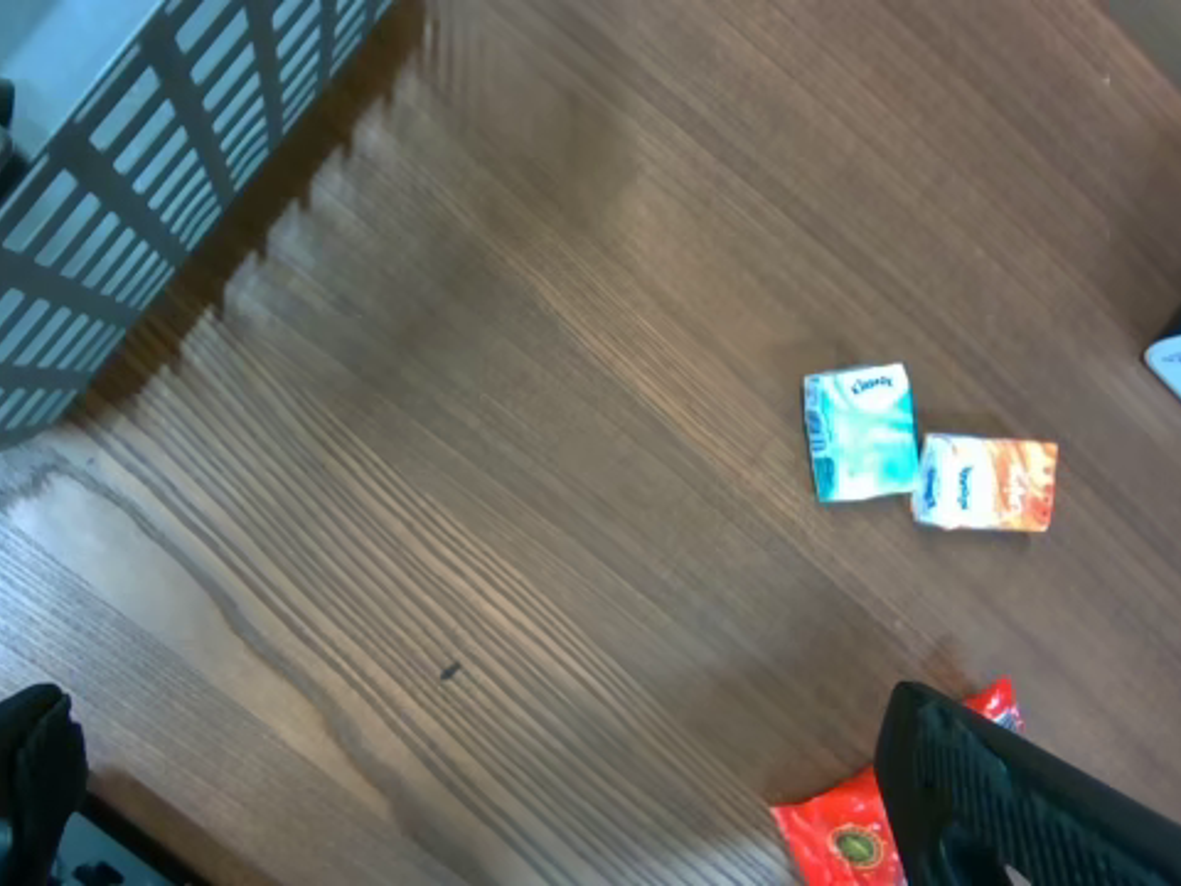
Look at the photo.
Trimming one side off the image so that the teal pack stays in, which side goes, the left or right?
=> left
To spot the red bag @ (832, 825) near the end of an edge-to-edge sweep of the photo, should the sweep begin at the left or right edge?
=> left
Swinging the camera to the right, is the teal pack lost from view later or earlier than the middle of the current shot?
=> later
